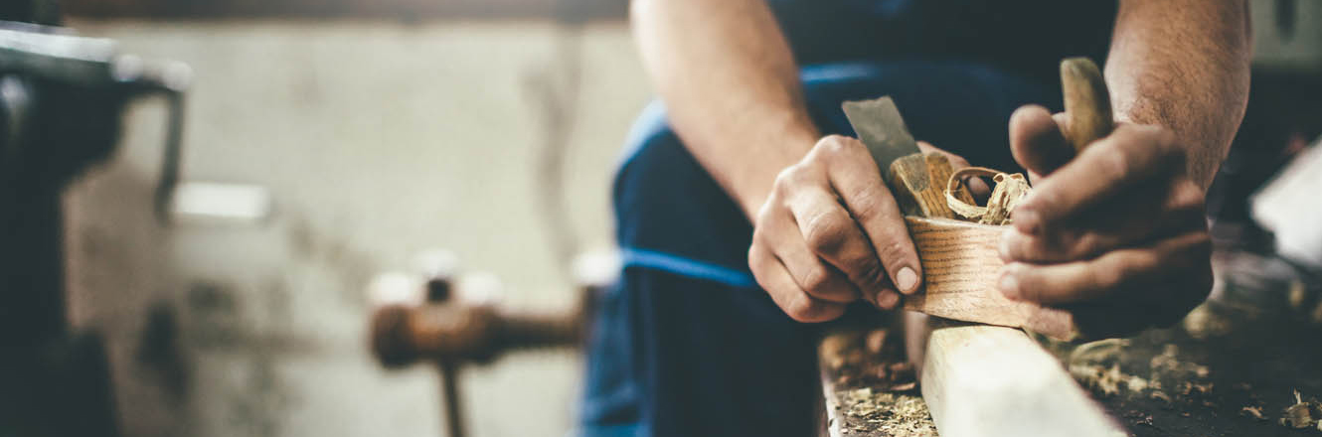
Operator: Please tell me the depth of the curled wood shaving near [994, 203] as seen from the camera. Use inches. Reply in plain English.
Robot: The estimated depth of the curled wood shaving near [994, 203] from the camera is 20.0 in.
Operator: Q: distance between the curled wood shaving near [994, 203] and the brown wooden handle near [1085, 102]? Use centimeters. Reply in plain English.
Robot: The estimated distance from the brown wooden handle near [1085, 102] to the curled wood shaving near [994, 203] is 10.6 cm.
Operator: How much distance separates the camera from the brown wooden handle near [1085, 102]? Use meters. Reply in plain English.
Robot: The brown wooden handle near [1085, 102] appears at a camera distance of 0.415 m.
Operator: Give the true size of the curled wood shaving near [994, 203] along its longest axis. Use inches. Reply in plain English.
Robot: Physically, the curled wood shaving near [994, 203] is about 2.0 in in length.
